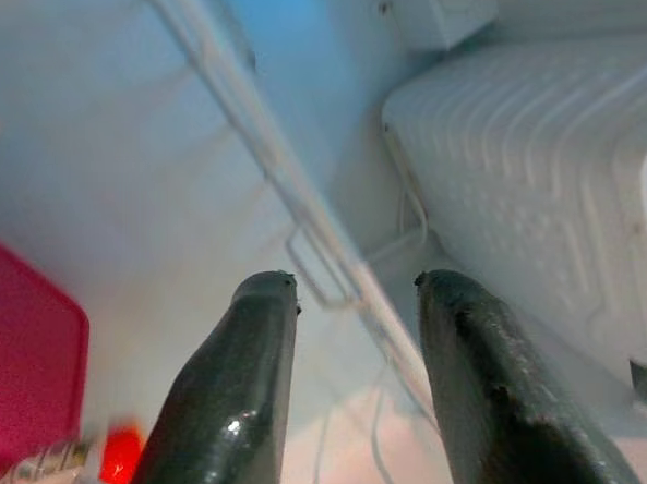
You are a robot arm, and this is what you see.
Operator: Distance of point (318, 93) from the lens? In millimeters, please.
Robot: 348
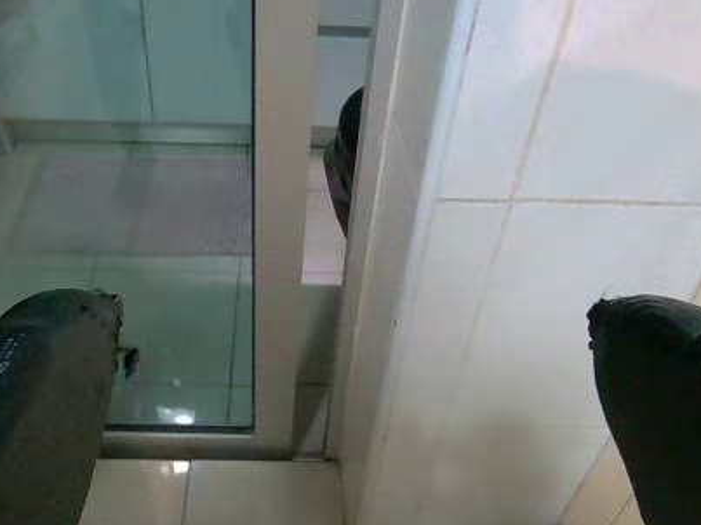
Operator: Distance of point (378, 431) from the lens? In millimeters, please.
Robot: 683
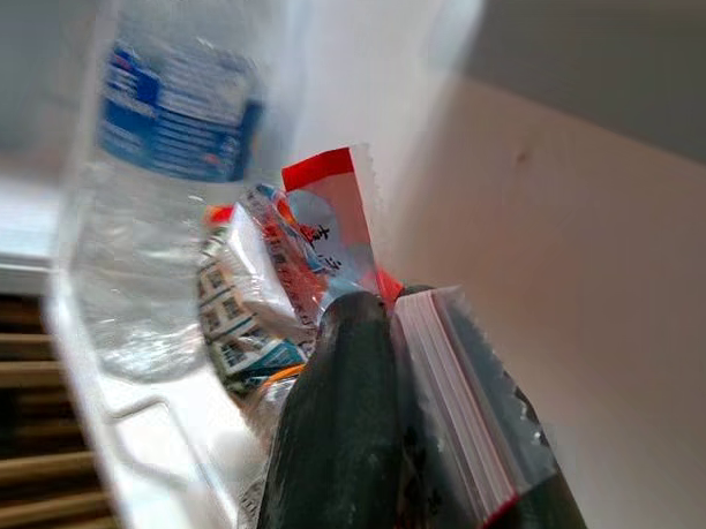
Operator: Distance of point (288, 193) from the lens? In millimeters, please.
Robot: 98
